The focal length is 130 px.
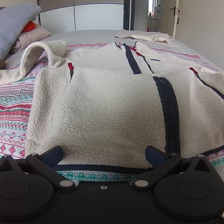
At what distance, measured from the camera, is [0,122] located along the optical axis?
0.207 meters

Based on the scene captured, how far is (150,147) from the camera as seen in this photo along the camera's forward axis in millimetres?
124

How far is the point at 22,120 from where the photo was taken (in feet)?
0.725

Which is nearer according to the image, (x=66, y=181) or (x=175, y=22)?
(x=66, y=181)

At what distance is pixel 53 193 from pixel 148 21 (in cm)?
485.4

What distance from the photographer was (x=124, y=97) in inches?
8.05

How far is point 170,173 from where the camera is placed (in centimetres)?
7.2

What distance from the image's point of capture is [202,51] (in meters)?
1.301

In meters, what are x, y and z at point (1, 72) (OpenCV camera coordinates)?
(-0.471, -0.178, 0.374)

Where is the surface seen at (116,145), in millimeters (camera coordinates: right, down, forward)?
(5, 41, 154)

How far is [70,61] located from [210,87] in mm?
453

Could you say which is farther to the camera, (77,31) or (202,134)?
(77,31)

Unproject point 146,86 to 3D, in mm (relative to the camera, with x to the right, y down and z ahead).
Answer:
(56, -40, 197)

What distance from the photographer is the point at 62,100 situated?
201 mm

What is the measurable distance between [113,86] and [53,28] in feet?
8.040

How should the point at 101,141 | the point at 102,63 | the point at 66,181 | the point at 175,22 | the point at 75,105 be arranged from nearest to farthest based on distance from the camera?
the point at 66,181 → the point at 101,141 → the point at 75,105 → the point at 102,63 → the point at 175,22

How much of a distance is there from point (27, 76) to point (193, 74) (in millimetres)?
553

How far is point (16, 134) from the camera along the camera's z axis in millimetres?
193

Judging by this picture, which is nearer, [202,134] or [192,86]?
[202,134]

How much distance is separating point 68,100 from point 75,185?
164 mm

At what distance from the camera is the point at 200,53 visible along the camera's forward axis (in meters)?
1.348

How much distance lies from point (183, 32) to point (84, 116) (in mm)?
2276

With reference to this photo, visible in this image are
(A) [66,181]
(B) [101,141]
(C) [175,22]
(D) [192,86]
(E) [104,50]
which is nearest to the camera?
(A) [66,181]
